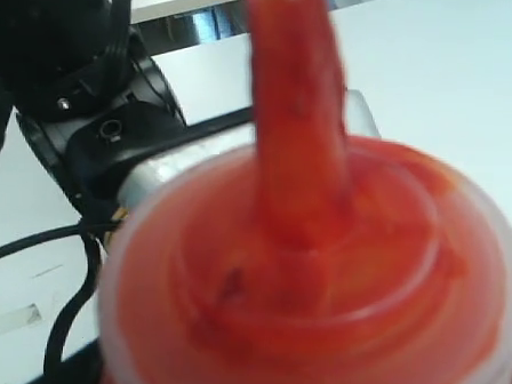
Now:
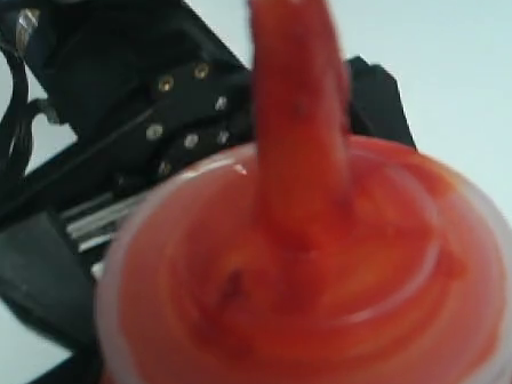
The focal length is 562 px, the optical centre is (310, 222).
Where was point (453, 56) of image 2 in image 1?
[465, 119]
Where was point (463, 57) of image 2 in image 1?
[475, 121]
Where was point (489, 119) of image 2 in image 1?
[502, 182]
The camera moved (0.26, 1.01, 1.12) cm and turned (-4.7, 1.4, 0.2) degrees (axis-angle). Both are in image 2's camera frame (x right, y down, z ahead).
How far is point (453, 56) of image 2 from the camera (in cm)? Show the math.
In image 1: (465, 119)
Lens distortion: small
Corrected for the turn = (465, 119) rotated by (4.7, -1.4, -0.2) degrees = (453, 71)
Parallax in y = 71 - 56 = 15 px
Pixels from centre = 71 - 222 = -151 px
Depth = (focal length * move down - pixels from centre * move ahead) / parallax = (562 * 1.01 - (-151) * 1.12) / 15 = (567.62 - (-169.12)) / 15 = 736.74 / 15 = 49.1 cm
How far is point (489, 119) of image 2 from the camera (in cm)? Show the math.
In image 1: (502, 182)
Lens distortion: small
Corrected for the turn = (502, 182) rotated by (4.7, -1.4, -0.2) degrees = (488, 135)
Parallax in y = 135 - 119 = 16 px
Pixels from centre = 135 - 222 = -87 px
Depth = (focal length * move down - pixels from centre * move ahead) / parallax = (562 * 1.01 - (-87) * 1.12) / 16 = (567.62 - (-97.44)) / 16 = 665.06 / 16 = 41.6 cm
